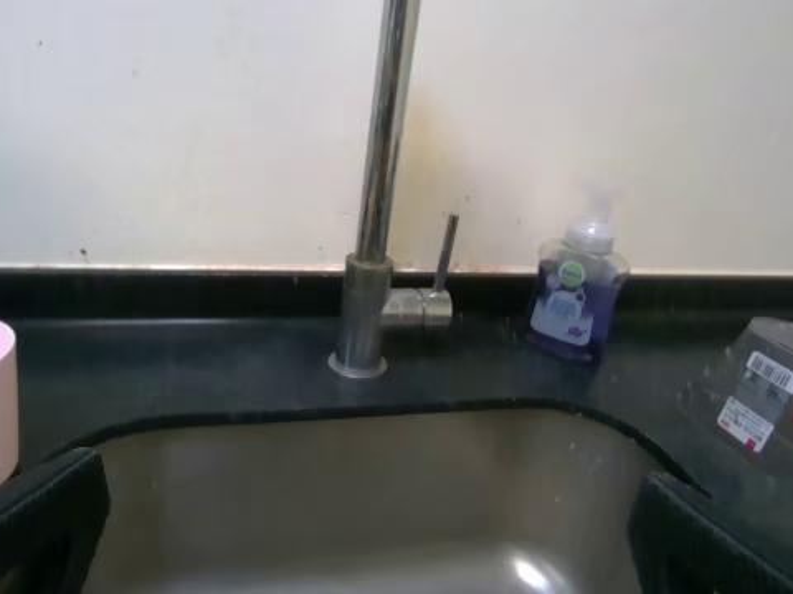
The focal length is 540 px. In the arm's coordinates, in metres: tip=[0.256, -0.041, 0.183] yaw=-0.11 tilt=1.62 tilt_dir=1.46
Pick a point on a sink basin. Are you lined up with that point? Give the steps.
Sink basin: pixel (453, 502)
Where the gripper would land if lowered straight down: below the image
Offset right in the image ≈ 0.079 m
Offset up in the image ≈ 0.259 m
Image right, in the arm's axes = (cos(yaw), sin(yaw)) = (cos(-0.11), sin(-0.11)) = (0.994, -0.110)
Image up, in the arm's axes = (-sin(yaw), cos(yaw)) = (0.110, 0.994)
Move = offset right * image right + offset up * image up = 0.079 * (0.994, -0.110) + 0.259 * (0.110, 0.994) = (0.107, 0.249) m
Goal = tip + move = (0.256, -0.041) + (0.107, 0.249) = (0.363, 0.208) m
Distance to move = sqrt(0.107^2 + 0.249^2) = 0.271 m
Lined up (within 0.02 m)? 0.271 >= 0.02, so no
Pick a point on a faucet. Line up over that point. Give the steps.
Faucet: pixel (379, 306)
Where the gripper would land if lowered straight down: below the image
Offset right in the image ≈ 0.008 m
Offset up in the image ≈ 0.298 m
Image right, in the arm's axes = (cos(yaw), sin(yaw)) = (cos(-0.11), sin(-0.11)) = (0.994, -0.110)
Image up, in the arm's axes = (-sin(yaw), cos(yaw)) = (0.110, 0.994)
Move = offset right * image right + offset up * image up = 0.008 * (0.994, -0.110) + 0.298 * (0.110, 0.994) = (0.041, 0.295) m
Goal = tip + move = (0.256, -0.041) + (0.041, 0.295) = (0.297, 0.254) m
Distance to move = sqrt(0.041^2 + 0.295^2) = 0.298 m
Already lined up (within 0.02 m)? 0.298 >= 0.02, so no
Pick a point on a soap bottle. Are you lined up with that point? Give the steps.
Soap bottle: pixel (585, 271)
Where the gripper would land if lowered straight down: below the image
Offset right in the image ≈ 0.194 m
Offset up in the image ≈ 0.380 m
Image right, in the arm's axes = (cos(yaw), sin(yaw)) = (cos(-0.11), sin(-0.11)) = (0.994, -0.110)
Image up, in the arm's axes = (-sin(yaw), cos(yaw)) = (0.110, 0.994)
Move = offset right * image right + offset up * image up = 0.194 * (0.994, -0.110) + 0.380 * (0.110, 0.994) = (0.235, 0.356) m
Goal = tip + move = (0.256, -0.041) + (0.235, 0.356) = (0.491, 0.315) m
Distance to move = sqrt(0.235^2 + 0.356^2) = 0.427 m
Lined up (within 0.02 m)? 0.427 >= 0.02, so no
